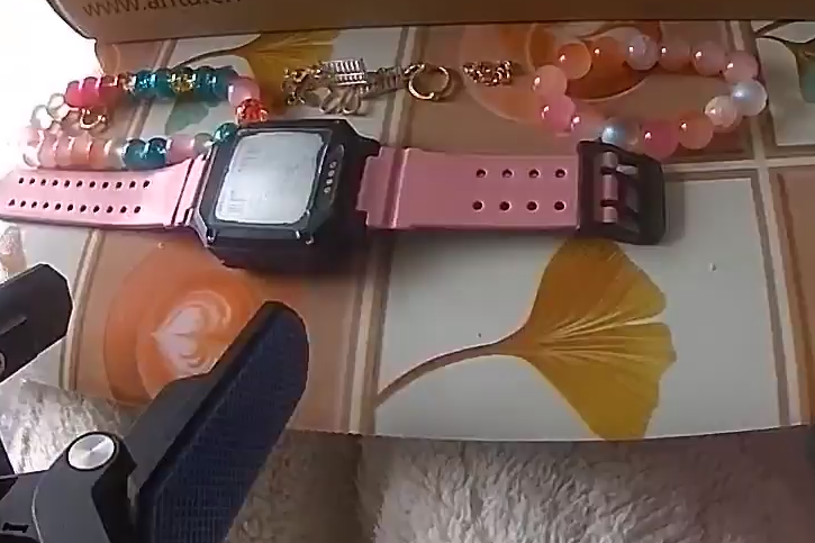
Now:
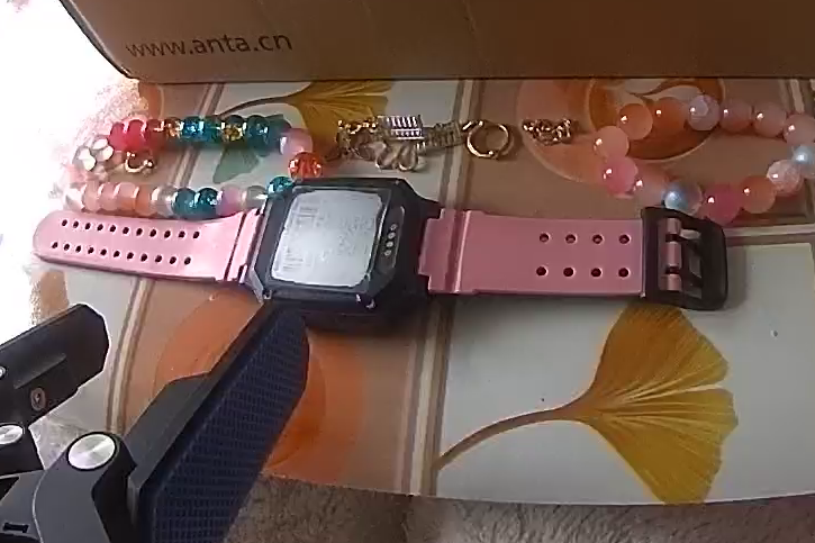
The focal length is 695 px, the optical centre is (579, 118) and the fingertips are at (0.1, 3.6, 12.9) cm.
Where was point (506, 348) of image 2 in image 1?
[444, 283]
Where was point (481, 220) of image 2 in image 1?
[419, 158]
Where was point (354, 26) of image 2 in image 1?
out of view
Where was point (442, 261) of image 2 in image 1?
[380, 197]
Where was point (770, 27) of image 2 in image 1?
out of view
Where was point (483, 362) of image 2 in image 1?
[421, 297]
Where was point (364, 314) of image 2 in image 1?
[303, 251]
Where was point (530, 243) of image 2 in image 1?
[467, 179]
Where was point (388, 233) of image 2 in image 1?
[327, 171]
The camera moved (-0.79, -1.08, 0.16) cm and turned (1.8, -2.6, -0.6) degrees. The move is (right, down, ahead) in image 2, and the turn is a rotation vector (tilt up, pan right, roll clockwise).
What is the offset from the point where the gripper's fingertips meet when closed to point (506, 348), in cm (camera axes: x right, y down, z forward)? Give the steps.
Match in image 1: (444, 283)
Lens distortion: too large to triangulate
Depth ≈ 16.2 cm
Right of the camera ≈ -1.8 cm
Down from the camera ≈ 5.6 cm
From the fingertips = (right, down, depth) − fingertips = (-1.8, 5.6, 16.2) − (0.1, 3.6, 12.9) = (-1.9, 2.0, 3.3) cm
Between the fingers? no
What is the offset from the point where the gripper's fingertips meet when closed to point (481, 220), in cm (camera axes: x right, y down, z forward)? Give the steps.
Match in image 1: (419, 158)
Lens distortion: small
With the camera's turn undone = (419, 158) rotated by (-1.8, 2.6, 0.6) degrees = (451, 178)
Disparity in y = 178 − 220 = -42 px
Pixels from centre = 178 − 118 = 60 px
Depth = (focal length × move down − pixels from centre × move ahead) ÷ disparity = (695 × (-1.08) − 60 × 0.16) ÷ (-42) = (-750.6 − 9.6) ÷ (-42) = -760.2 ÷ (-42) = 18.1 cm
Right of the camera = (x − centre x) × depth ÷ focal length = (481 − 579) × 18.1 ÷ 695 = -2.6 cm
Down from the camera = (y − centre y) × depth ÷ focal length = (220 − 118) × 18.1 ÷ 695 = 2.7 cm
From the fingertips = (right, down, depth) − fingertips = (-2.6, 2.7, 18.1) − (0.1, 3.6, 12.9) = (-2.7, -0.9, 5.2) cm
Between the fingers? no
